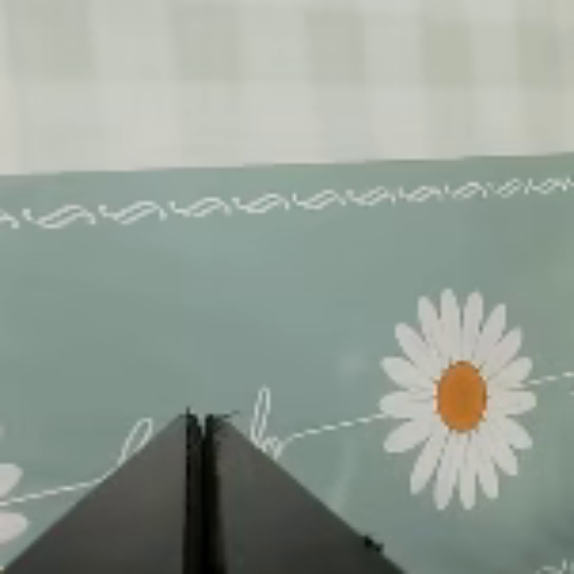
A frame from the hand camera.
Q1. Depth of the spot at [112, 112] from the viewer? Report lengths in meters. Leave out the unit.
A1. 0.399

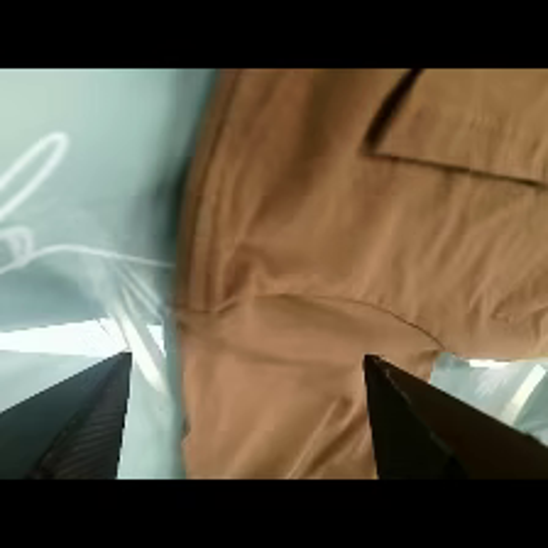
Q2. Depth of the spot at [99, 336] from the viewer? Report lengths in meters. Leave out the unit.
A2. 0.184

